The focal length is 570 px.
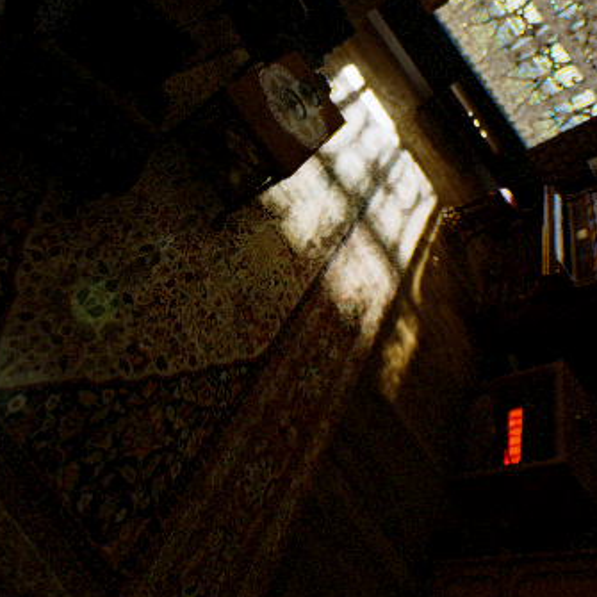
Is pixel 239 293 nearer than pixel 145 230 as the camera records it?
No

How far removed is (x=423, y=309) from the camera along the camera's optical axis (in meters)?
5.97

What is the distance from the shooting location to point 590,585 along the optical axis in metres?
3.65

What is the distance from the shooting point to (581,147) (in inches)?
337

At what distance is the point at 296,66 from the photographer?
4139mm

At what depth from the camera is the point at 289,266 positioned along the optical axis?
14.4ft

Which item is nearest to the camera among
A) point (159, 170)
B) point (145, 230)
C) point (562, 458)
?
point (145, 230)

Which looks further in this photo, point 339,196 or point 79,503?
point 339,196

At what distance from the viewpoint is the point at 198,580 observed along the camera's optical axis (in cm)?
289

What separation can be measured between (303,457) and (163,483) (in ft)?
3.65

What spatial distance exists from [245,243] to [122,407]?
5.30 ft

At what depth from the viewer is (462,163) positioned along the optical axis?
29.6 feet

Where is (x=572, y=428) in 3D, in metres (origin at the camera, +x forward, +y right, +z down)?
(4.96, 2.02, 0.92)

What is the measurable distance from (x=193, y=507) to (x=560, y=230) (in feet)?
18.5

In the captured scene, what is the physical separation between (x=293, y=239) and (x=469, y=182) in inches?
204

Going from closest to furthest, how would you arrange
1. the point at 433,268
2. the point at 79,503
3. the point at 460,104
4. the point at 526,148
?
the point at 79,503 → the point at 433,268 → the point at 460,104 → the point at 526,148

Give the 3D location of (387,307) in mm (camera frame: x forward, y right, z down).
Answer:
(5369, 758, 39)

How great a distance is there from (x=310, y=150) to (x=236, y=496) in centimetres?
215

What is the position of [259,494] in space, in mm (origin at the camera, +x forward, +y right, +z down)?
(3371, -244, 1051)

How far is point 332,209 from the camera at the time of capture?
5.25 m

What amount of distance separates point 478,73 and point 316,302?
5897mm

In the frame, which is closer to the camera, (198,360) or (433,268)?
(198,360)

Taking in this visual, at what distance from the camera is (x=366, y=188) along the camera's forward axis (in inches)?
236
